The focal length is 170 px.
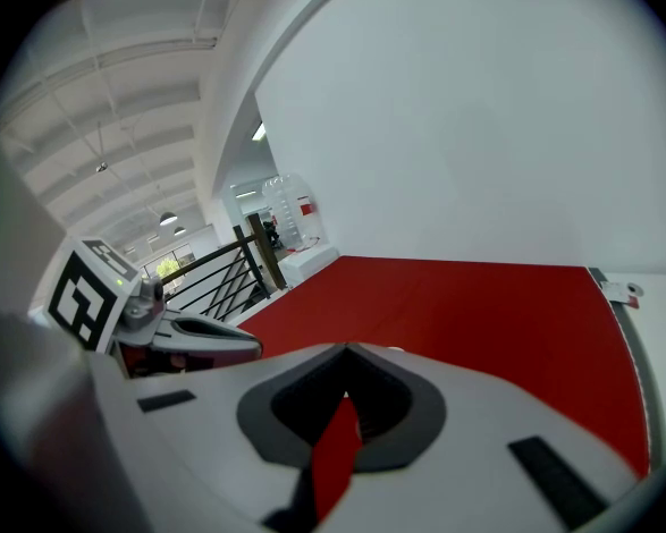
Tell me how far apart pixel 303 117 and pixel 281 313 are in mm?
1043

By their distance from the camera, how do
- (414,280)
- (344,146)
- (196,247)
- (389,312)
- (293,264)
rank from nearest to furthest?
1. (389,312)
2. (414,280)
3. (344,146)
4. (293,264)
5. (196,247)

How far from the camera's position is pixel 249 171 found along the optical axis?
4.38 metres

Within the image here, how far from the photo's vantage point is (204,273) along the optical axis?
2815mm

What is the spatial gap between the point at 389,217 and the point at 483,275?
17.65 inches

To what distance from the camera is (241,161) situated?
412.8 centimetres

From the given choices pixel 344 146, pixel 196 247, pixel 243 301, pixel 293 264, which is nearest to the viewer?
pixel 344 146

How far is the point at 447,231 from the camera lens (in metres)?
0.57

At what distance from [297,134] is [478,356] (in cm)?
126.4

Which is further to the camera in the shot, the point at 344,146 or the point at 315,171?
the point at 315,171

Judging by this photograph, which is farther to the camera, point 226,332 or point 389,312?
point 389,312

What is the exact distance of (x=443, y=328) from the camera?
367 millimetres

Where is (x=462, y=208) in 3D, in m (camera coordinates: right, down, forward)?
(0.458, -0.205, 0.497)

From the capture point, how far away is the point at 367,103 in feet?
1.74

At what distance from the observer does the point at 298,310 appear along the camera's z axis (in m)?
0.68

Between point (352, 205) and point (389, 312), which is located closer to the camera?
point (389, 312)

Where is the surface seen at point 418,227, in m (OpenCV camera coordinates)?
(0.354, -0.162, 0.656)

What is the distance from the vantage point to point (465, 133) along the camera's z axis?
1.210 feet

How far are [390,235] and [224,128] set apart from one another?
226.9 cm

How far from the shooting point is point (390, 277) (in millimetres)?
668

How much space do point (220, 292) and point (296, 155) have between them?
3.30 m

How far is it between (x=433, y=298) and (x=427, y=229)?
0.31 meters

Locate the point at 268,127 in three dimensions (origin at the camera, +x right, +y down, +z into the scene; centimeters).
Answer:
(-49.5, -102.8, 102.0)
